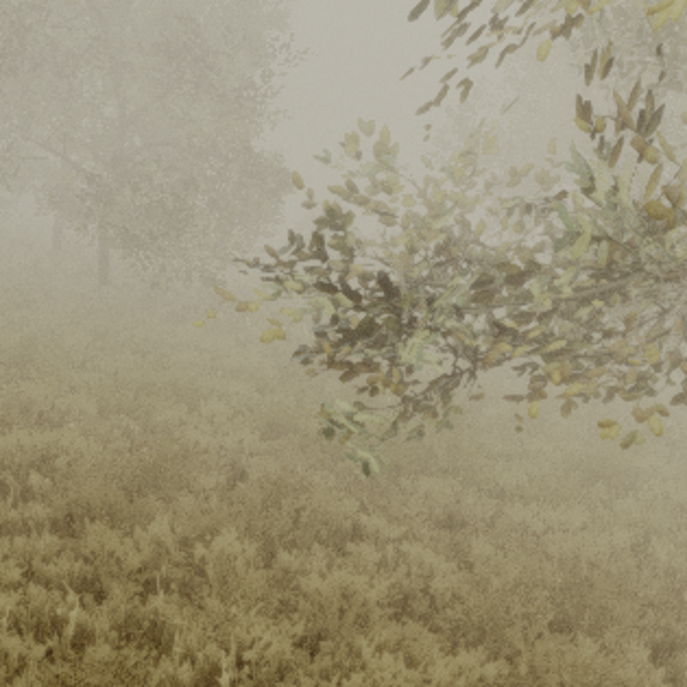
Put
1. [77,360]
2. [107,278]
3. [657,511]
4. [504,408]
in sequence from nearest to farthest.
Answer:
[657,511] < [77,360] < [504,408] < [107,278]

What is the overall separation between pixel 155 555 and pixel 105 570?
637mm

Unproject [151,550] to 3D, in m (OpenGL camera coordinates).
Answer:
(-1.52, -1.63, -5.16)

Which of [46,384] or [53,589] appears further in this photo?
[46,384]

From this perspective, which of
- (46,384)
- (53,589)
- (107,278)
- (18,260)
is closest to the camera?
(53,589)

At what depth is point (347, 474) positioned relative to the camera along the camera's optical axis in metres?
8.48

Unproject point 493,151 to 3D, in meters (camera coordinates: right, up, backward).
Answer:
(1.42, 1.82, -7.83)

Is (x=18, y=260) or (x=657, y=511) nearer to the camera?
(x=657, y=511)

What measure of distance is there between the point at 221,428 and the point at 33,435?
250cm

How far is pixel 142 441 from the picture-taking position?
8.06 m

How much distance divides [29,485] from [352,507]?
10.6 feet

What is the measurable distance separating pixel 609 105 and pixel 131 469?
66.0 feet

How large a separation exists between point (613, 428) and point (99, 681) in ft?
11.7

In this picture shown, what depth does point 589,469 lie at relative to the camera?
951 centimetres

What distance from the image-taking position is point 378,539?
669cm

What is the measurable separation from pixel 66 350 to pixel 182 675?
8.28m

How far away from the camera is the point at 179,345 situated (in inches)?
558

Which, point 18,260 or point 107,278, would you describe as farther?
point 18,260

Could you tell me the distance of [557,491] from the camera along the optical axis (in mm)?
8508

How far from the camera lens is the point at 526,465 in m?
9.30

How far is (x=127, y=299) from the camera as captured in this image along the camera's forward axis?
16.7m

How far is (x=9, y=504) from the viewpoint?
589 centimetres

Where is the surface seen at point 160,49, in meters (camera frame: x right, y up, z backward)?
(-4.50, 6.81, -17.68)
